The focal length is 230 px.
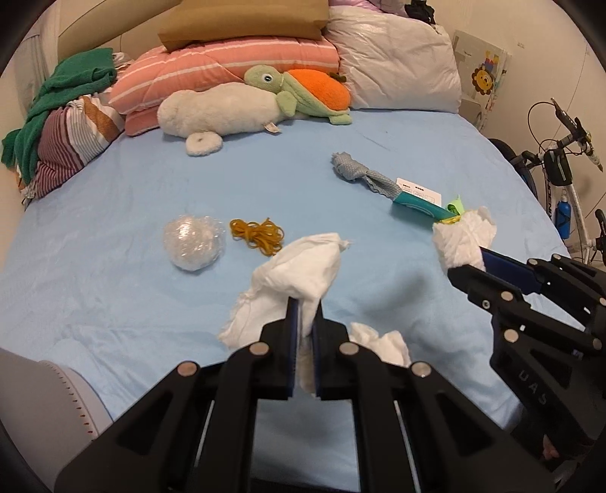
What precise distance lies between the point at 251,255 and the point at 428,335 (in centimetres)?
24.3

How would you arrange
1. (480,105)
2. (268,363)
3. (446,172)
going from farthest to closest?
(480,105) → (446,172) → (268,363)

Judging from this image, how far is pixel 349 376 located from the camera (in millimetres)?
70

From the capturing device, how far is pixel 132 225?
12.31 inches

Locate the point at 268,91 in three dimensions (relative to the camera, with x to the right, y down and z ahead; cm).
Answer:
(-7.8, -33.5, 41.8)

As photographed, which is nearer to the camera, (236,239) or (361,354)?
(361,354)

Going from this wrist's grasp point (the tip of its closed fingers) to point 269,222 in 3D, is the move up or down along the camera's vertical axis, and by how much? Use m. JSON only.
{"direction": "up", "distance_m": 0.066}

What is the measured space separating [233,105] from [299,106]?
0.146m

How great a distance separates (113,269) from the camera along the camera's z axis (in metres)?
0.268

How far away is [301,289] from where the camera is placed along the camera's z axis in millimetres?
104

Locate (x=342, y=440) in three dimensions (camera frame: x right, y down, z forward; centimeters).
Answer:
(3.8, 19.9, 17.6)

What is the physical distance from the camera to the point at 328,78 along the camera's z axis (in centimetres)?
42.4

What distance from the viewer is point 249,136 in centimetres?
43.5

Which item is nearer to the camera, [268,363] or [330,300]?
[268,363]

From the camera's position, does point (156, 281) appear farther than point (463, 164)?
No

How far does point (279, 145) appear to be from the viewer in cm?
41.8

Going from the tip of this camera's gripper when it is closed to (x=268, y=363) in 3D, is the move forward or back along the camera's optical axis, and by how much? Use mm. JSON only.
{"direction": "back", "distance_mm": 54}

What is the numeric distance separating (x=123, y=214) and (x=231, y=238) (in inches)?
9.33

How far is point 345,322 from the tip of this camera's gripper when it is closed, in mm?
136

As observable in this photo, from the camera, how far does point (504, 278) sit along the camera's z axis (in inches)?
4.29

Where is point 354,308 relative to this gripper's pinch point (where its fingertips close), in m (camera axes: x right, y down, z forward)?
(0.057, 0.036, 0.127)

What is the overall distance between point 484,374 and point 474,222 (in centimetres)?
21.3

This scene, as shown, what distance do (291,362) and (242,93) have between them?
482mm

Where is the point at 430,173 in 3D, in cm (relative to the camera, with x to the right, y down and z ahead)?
(25.0, -14.6, 39.9)

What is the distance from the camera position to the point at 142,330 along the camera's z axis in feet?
0.739

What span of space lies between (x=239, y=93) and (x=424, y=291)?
48.0 cm

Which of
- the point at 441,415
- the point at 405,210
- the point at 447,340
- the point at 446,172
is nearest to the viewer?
the point at 441,415
